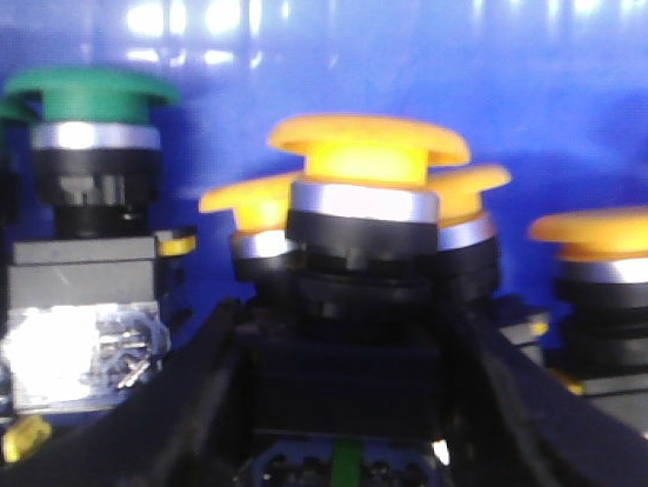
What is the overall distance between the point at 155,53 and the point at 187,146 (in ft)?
0.09

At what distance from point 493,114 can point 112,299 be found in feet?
0.36

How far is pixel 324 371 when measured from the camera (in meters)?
0.10

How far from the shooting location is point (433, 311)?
121 mm

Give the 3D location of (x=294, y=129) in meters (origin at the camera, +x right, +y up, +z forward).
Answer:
(-0.005, 0.021, 0.106)

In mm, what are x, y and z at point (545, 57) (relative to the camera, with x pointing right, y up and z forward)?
(62, 53, 159)

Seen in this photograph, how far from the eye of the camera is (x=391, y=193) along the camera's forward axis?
0.10 metres

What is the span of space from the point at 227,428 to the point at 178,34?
0.11 m

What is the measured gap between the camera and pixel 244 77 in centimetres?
16.1

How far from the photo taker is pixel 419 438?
0.343 ft

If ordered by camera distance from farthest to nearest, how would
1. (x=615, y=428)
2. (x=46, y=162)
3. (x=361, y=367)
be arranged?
(x=46, y=162) > (x=361, y=367) > (x=615, y=428)

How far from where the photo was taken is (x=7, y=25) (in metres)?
0.16

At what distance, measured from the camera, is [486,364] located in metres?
0.09

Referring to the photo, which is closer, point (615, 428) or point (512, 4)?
point (615, 428)

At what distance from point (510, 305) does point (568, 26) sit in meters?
0.08

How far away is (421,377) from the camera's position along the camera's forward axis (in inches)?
4.06

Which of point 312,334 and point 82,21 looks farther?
point 82,21

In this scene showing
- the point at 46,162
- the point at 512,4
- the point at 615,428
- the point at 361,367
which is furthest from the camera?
the point at 512,4

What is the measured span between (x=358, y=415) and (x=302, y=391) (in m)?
0.01

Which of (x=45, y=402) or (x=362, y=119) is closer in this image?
(x=362, y=119)

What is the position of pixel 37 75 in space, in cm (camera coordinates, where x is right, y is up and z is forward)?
(-6.2, 3.7, 12.7)

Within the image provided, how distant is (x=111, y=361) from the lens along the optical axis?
135 millimetres

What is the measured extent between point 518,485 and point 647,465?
0.71 inches
